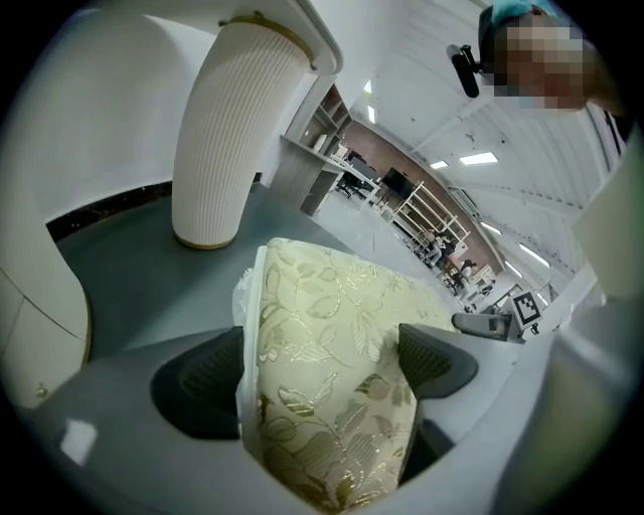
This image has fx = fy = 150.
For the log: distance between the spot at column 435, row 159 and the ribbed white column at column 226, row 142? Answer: ~6.06 m.
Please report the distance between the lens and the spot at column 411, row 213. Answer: ~5.20 m.
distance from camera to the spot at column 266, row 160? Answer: ~1.05 m.
